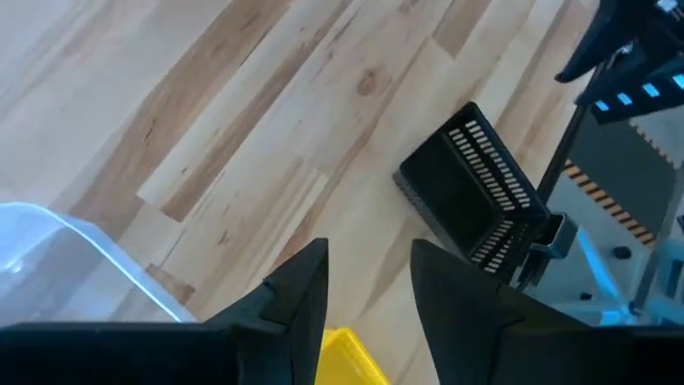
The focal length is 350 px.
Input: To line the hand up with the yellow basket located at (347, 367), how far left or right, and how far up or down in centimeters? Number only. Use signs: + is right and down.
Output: [-0.7, 20.8]
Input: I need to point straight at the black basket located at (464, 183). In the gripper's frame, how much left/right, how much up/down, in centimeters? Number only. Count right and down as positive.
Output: [12.8, 6.8]
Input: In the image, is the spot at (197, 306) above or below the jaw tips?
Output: below
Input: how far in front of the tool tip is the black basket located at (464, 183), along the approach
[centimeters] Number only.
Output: 28.6
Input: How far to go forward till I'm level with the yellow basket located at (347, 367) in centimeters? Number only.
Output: 15.4
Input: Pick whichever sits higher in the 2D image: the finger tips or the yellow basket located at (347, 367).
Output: the finger tips
